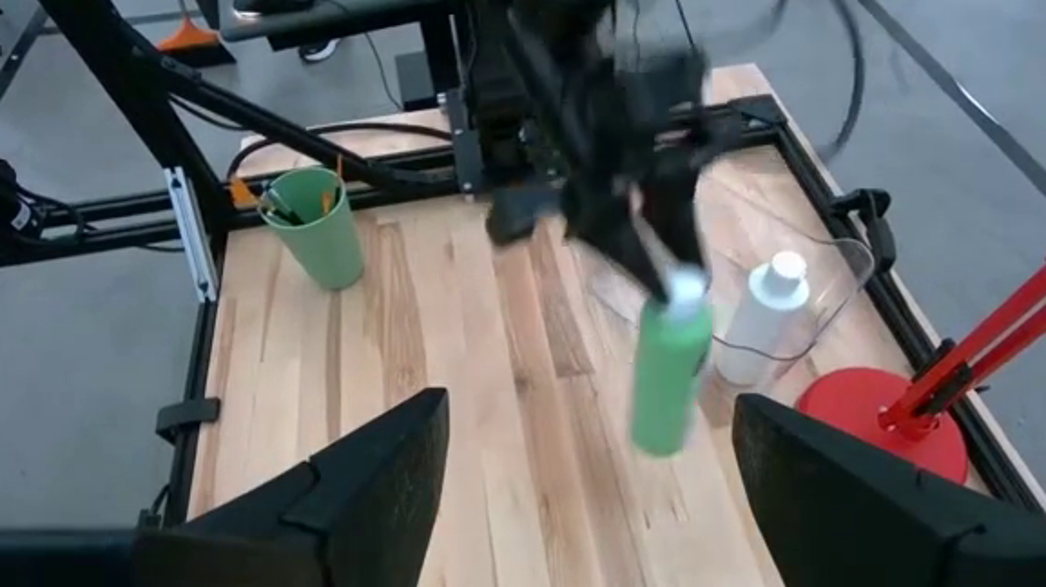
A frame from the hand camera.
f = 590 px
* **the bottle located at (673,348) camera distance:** 383 mm
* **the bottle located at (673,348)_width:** 45 mm
